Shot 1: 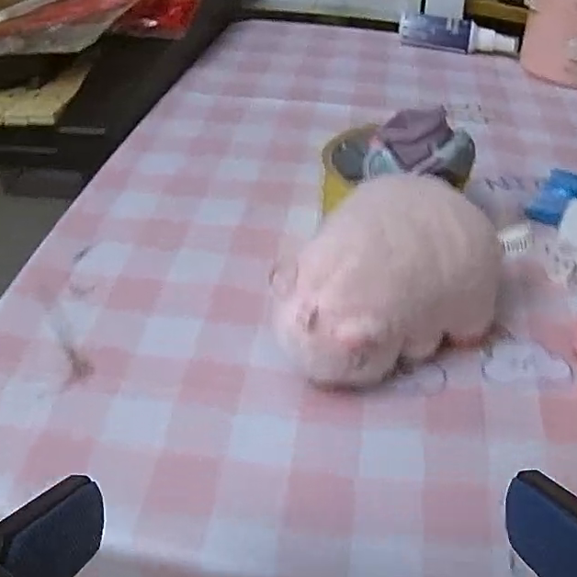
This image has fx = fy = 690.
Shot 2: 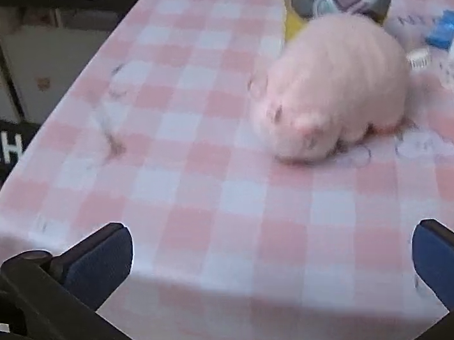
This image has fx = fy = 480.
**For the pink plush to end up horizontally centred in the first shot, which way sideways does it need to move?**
left

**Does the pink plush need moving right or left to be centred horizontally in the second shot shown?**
left

